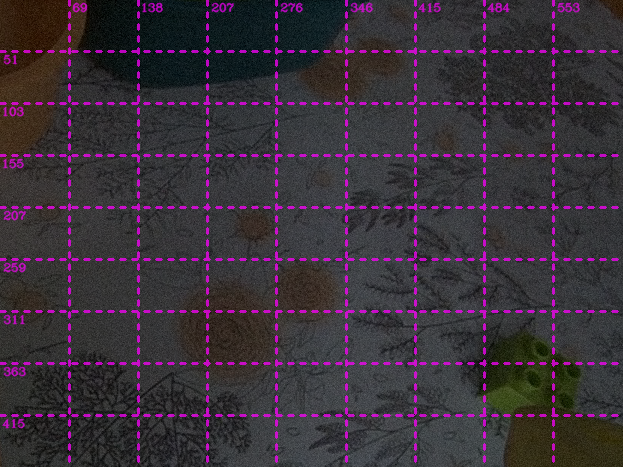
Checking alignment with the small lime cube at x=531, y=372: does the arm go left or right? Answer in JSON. {"value": "right"}
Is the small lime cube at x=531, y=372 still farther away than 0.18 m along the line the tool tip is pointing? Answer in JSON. {"value": false}
